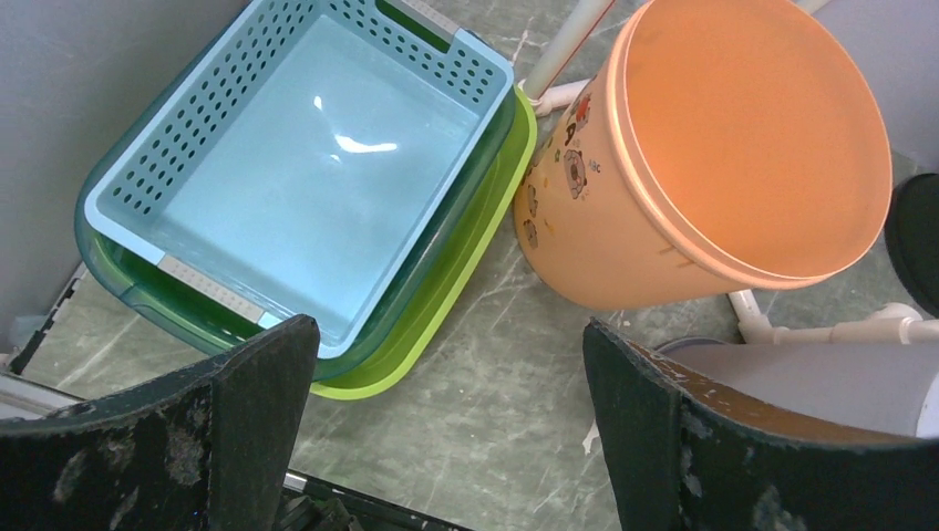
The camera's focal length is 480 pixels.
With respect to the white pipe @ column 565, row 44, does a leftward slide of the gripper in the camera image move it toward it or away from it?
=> Away from it
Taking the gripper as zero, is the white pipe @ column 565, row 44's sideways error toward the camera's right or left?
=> Right
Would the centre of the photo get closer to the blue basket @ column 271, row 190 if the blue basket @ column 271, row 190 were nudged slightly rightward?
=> Yes
